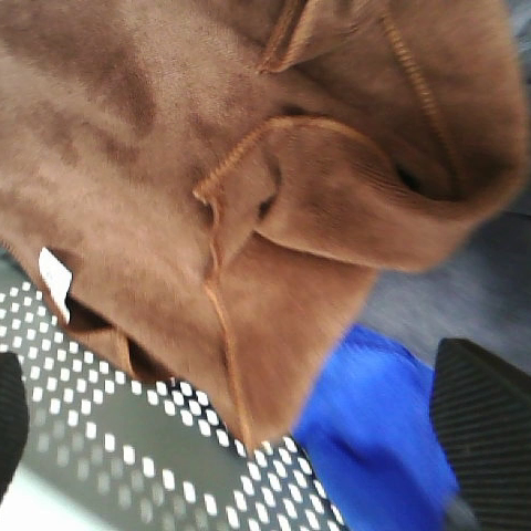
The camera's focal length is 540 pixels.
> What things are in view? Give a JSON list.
["brown cloth", "white tag", "blue cloth", "grey fabric", "perforated grey surface", "black gripper fingers"]
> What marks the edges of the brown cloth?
The brown cloth has lighter orange-brown stitching along its edges.
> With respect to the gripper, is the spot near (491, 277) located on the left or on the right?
Right.
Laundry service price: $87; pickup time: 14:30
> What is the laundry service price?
$87
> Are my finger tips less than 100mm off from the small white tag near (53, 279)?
No.
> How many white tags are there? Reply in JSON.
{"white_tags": 1}
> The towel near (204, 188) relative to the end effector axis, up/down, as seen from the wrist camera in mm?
22mm up.
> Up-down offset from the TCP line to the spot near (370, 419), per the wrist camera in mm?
94mm down.
